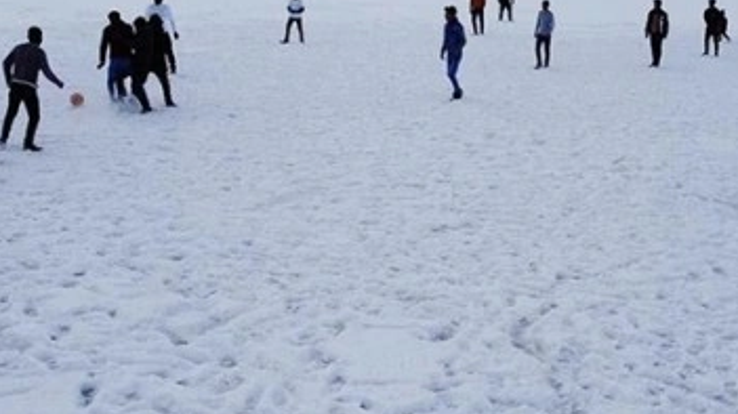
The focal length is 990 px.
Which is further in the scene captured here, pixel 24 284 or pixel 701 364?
pixel 24 284

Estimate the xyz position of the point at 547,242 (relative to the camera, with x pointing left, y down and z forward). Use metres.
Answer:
(-2.01, 0.40, 11.03)

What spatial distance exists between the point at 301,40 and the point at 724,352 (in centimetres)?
2489

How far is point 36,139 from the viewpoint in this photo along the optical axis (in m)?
16.6

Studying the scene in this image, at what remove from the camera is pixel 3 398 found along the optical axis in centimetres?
753

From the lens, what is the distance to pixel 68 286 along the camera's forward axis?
9668mm

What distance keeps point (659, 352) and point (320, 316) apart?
9.70 feet

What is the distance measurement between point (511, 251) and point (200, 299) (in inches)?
134

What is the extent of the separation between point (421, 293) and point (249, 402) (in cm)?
258

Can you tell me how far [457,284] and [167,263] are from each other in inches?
118

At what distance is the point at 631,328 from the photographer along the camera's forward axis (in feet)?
28.4

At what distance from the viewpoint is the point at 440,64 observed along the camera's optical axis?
2661cm

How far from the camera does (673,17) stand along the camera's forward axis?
4677 cm

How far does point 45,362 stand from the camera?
8084mm

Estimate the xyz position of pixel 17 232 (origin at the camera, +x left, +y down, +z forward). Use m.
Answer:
(3.89, 0.27, 11.37)

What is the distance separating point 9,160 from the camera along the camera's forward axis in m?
15.0

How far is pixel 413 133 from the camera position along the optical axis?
1712cm

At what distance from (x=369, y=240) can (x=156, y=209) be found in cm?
293

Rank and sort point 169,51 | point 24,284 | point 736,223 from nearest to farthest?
point 24,284
point 736,223
point 169,51

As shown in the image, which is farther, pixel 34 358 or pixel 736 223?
pixel 736 223

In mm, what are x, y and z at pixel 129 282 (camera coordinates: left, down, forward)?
(2291, 721, 9761)

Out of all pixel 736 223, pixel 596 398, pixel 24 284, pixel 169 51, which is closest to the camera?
pixel 596 398
